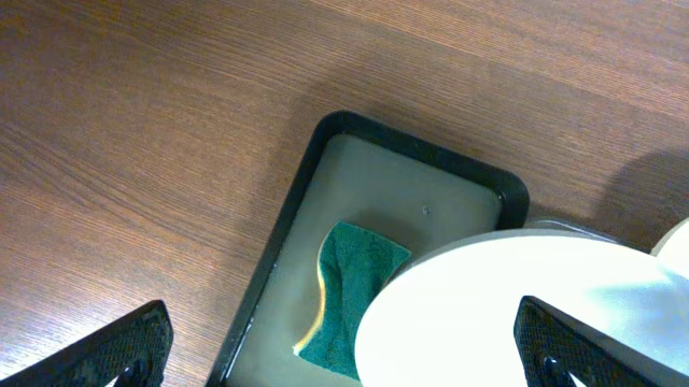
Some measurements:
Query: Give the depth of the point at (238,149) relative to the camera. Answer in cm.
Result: Estimated at 33.6 cm.
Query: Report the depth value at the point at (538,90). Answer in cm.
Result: Somewhere near 34.6 cm.
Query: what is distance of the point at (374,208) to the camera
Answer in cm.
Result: Roughly 32.1 cm from the viewpoint.
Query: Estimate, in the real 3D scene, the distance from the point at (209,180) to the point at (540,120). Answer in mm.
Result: My estimate is 326 mm.
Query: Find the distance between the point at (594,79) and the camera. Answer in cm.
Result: The depth is 34.8 cm.
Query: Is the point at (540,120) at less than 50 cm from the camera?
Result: Yes.
